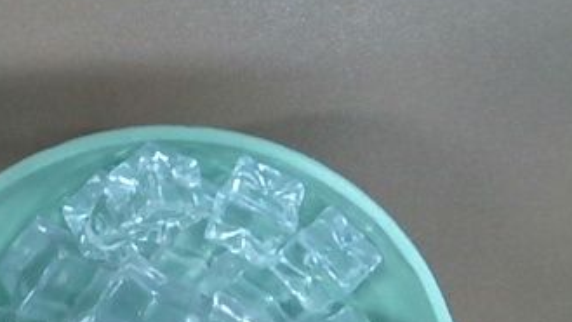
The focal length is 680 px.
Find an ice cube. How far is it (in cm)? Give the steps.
Location: (256, 213)
Edges: (217, 193), (294, 231)
Span in the image = √((294 - 217)² + (231 - 193)²) = 86 px
Physical span ≈ 2.2 cm
Depth = focal length · physical span / span in the image = 680 · 2.2 / 86 = 17.4 cm
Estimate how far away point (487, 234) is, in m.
0.202
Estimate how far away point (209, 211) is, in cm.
17.2
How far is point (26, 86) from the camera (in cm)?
19.3
